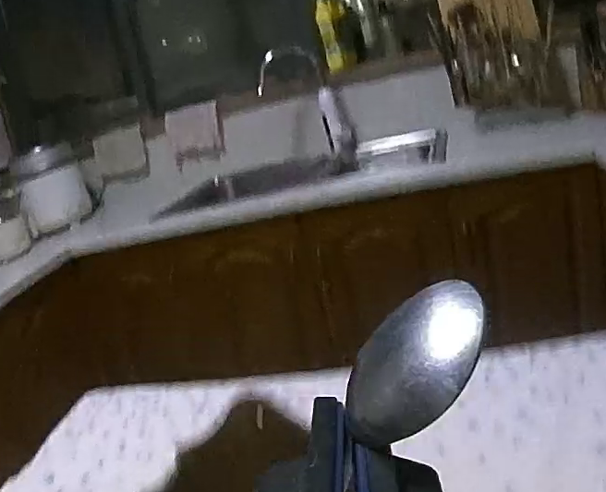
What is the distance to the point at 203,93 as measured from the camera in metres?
2.069

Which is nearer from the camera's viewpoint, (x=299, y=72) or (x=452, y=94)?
(x=452, y=94)

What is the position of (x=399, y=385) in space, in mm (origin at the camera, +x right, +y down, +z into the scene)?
(18, 27, 105)

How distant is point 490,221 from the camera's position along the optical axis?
125.6cm

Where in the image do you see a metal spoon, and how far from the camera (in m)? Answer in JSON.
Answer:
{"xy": [420, 361], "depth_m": 0.105}

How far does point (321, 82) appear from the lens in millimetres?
1757

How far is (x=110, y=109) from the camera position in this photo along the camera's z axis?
2188 mm

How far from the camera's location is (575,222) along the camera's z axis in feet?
3.942

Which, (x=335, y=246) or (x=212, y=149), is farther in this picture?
(x=212, y=149)

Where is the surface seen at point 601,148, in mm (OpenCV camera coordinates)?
(639, -217, 1095)

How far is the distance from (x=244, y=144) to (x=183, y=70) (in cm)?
43.9

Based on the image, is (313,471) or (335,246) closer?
(313,471)

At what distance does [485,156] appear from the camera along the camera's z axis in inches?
49.99

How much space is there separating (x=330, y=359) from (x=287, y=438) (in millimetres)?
1209

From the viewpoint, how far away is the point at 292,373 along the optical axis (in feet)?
5.041

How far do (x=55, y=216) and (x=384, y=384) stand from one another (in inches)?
74.99

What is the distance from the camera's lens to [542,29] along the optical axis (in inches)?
56.20

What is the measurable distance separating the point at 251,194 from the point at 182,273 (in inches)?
11.29
